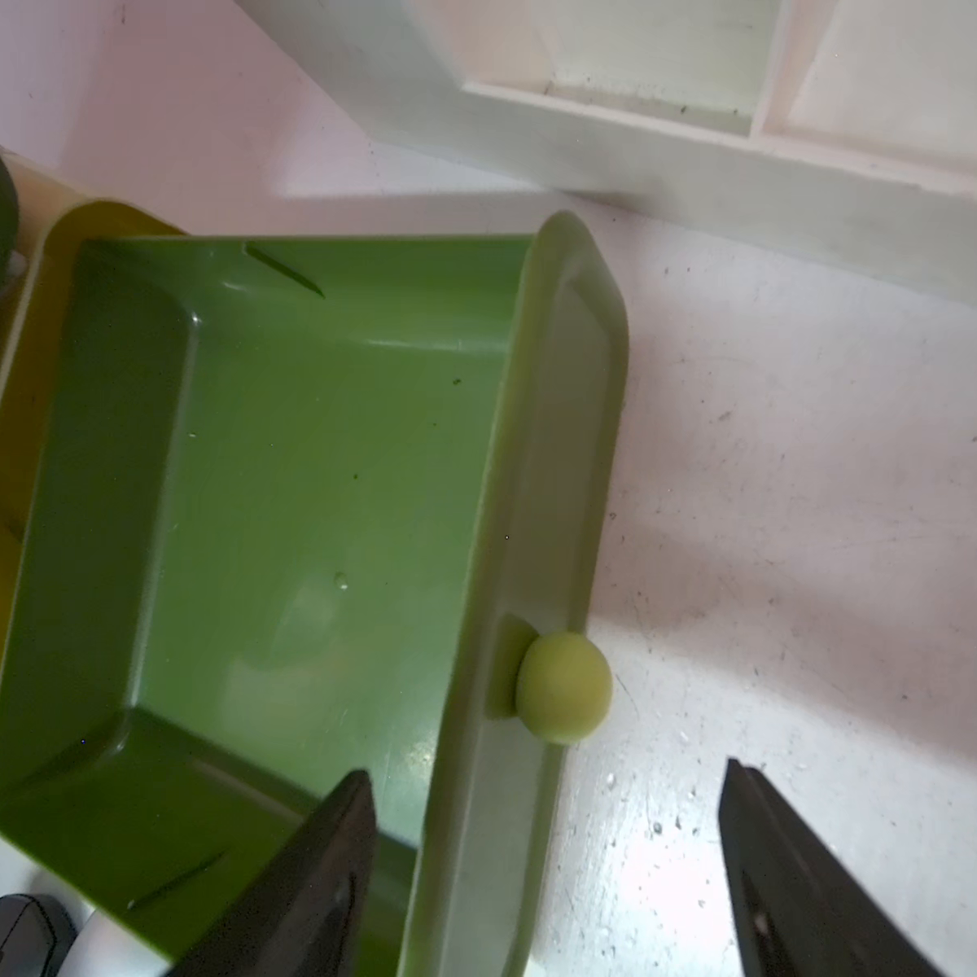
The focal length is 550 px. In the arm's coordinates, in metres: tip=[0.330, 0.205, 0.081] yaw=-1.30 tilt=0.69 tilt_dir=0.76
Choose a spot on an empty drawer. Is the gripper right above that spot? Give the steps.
Empty drawer: pixel (308, 473)
Spot straight below the gripper: (649, 706)
Error right in the image: about -0.122 m
Error up in the image: about 0.068 m
Image right, in the arm's axes = (cos(yaw), sin(yaw)) = (cos(-1.30), sin(-1.30)) = (0.267, -0.964)
Image up, in the arm's axes = (-sin(yaw), cos(yaw)) = (0.964, 0.267)
Move = error right * image right + error up * image up = -0.122 * (0.267, -0.964) + 0.068 * (0.964, 0.267) = (0.033, 0.136) m
New position = tip + move = (0.330, 0.205) + (0.033, 0.136) = (0.363, 0.341) m
Length of the move = sqrt(0.033^2 + 0.136^2) = 0.140 m
Lined up (within 0.02 m)? 0.140 >= 0.02, so no
